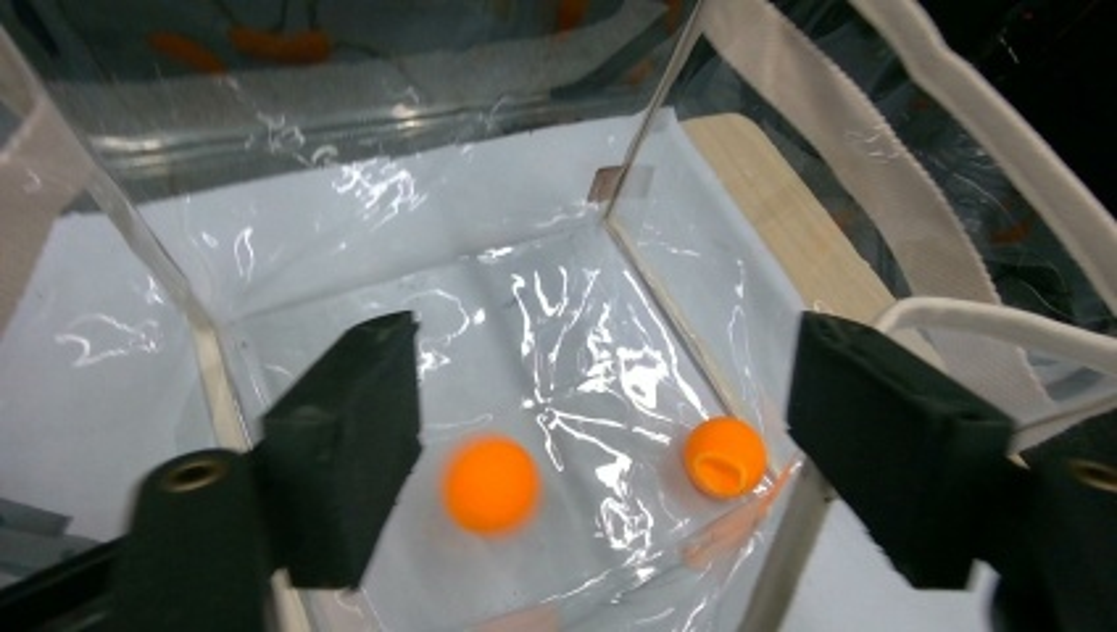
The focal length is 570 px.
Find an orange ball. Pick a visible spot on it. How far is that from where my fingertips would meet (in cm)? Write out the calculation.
Where the fingertips would meet: pixel (602, 348), depth ≈ 11.2 cm
Orange ball: pixel (723, 451), depth ≈ 27.2 cm
Ahead = object depth - fingertip depth = 27.2 - 11.2 = 16.0 cm
Right of the fingertips ≈ 7.0 cm
Down from the fingertips ≈ 5.8 cm
Straight-line distance = sqrt(ahead^2 + right^2 + down^2) = sqrt(16.0^2 + 7.0^2 + 5.8^2) = 18.4 cm
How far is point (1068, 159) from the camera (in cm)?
126.5
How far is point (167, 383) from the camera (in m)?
0.267
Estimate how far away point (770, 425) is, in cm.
32.2
